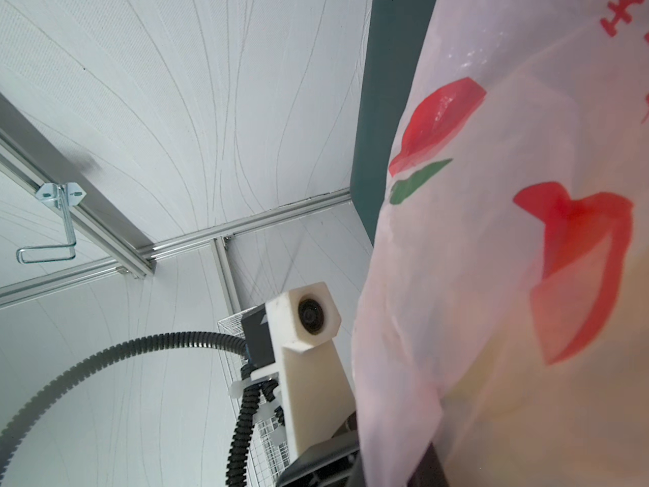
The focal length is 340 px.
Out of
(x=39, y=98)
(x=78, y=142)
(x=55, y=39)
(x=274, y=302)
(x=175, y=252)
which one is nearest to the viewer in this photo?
(x=274, y=302)

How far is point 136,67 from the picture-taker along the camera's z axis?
22.11 inches

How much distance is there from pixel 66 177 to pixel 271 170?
37.6cm

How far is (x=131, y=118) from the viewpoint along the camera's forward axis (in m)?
0.63

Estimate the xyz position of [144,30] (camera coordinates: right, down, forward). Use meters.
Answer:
(-0.238, -0.271, 0.521)

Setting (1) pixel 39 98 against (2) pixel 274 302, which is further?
(1) pixel 39 98

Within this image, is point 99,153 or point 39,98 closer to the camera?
point 39,98

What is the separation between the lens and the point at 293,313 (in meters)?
0.19

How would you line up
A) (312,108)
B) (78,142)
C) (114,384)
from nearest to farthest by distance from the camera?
(78,142)
(312,108)
(114,384)

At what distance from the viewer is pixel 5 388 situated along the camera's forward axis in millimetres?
866

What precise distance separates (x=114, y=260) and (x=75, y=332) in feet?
0.56

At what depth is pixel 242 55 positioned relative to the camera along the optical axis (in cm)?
59.9

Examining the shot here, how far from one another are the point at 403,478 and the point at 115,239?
884mm

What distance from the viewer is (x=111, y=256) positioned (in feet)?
2.78

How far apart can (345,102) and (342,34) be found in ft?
0.51

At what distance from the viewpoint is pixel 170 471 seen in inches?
31.48

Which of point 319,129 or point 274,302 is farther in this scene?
point 319,129

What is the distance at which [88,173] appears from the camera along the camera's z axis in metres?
0.70

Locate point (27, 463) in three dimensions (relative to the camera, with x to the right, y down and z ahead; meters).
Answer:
(-0.602, 0.426, 0.817)

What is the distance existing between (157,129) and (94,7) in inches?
7.91

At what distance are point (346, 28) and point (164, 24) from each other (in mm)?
284

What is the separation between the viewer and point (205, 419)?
2.737 feet

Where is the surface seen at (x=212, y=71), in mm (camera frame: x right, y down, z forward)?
(-175, -263, 605)
